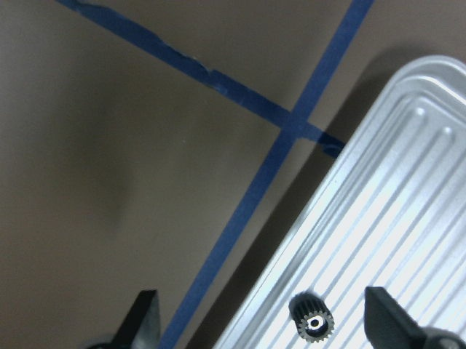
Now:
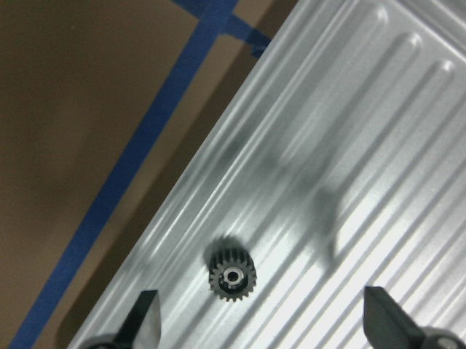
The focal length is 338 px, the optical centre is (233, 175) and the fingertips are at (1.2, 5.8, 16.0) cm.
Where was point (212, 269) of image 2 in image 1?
[300, 319]
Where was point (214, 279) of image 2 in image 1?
[302, 327]
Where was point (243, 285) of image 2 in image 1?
[324, 329]
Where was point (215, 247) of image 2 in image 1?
[298, 299]
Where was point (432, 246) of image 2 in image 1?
out of view
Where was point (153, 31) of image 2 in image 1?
[245, 140]
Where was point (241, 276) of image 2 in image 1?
[321, 322]
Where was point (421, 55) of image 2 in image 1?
[455, 143]
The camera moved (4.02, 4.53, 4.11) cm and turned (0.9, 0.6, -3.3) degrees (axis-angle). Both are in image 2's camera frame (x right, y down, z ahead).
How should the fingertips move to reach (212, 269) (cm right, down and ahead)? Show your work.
Same point in image 1: (300, 319)
Lens distortion: small
Without the rotation = (300, 319) rotated by (-0.9, -0.6, 3.3) degrees = (288, 329)
Disparity in x = 288 - 212 = 76 px
Pixels from centre = 288 - 233 = 55 px
Depth = (focal length * move right - pixels from centre * move ahead) / disparity = (338 * 4.02 - 55 * 4.11) / 76 = (1358.76 - 226.05) / 76 = 1132.71 / 76 = 14.9 cm
Right of the camera = (x - centre x) * depth / focal length = (212 - 233) * 14.9 / 338 = -0.9 cm
Down from the camera = (y - centre y) * depth / focal length = (269 - 175) * 14.9 / 338 = 4.1 cm
From the fingertips = (right, down, depth) - fingertips = (-0.9, 4.1, 14.9) - (1.2, 5.8, 16.0) = (-2.1, -1.7, -1.1) cm
Is that point where the fingertips would close? maybe
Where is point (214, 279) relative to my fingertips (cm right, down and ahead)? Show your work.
Same point in image 1: (302, 327)
Lens distortion: small
Without the rotation = (302, 327) rotated by (-0.9, -0.6, 3.3) degrees = (290, 337)
Disparity in x = 290 - 214 = 76 px
Pixels from centre = 290 - 233 = 57 px
Depth = (focal length * move right - pixels from centre * move ahead) / disparity = (338 * 4.02 - 57 * 4.11) / 76 = (1358.76 - 234.27) / 76 = 1124.49 / 76 = 14.8 cm
Right of the camera = (x - centre x) * depth / focal length = (214 - 233) * 14.8 / 338 = -0.8 cm
Down from the camera = (y - centre y) * depth / focal length = (279 - 175) * 14.8 / 338 = 4.6 cm
From the fingertips = (right, down, depth) - fingertips = (-0.8, 4.6, 14.8) - (1.2, 5.8, 16.0) = (-2.0, -1.2, -1.2) cm
Is that point where the fingertips would close? maybe
